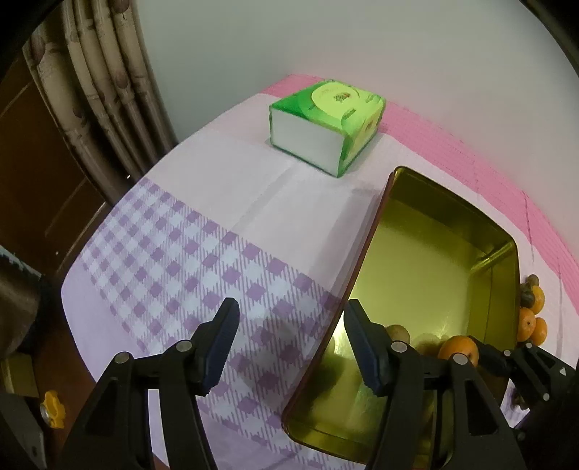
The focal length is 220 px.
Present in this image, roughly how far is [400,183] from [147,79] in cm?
98.6

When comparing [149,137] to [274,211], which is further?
[149,137]

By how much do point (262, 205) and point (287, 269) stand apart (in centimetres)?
7.1

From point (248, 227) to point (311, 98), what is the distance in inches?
6.37

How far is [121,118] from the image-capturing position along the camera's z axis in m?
0.589

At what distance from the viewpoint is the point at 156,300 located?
16.9cm

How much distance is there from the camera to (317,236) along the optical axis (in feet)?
0.654

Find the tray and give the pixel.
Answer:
[380,217]

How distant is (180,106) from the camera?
2.256 ft

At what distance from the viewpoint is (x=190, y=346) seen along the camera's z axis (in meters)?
0.065

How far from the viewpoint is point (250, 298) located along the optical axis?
6.75 inches

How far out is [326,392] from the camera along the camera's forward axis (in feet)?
0.463

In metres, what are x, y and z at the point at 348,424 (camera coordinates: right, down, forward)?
(0.045, 0.141, 0.127)

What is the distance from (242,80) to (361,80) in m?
0.330

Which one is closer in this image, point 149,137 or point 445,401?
point 445,401

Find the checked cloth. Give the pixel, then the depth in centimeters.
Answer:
[181,260], 18.7 centimeters

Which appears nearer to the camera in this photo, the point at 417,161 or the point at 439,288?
the point at 439,288

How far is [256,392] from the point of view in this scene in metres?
0.139

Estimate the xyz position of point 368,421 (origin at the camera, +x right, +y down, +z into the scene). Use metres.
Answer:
(0.063, 0.141, 0.128)
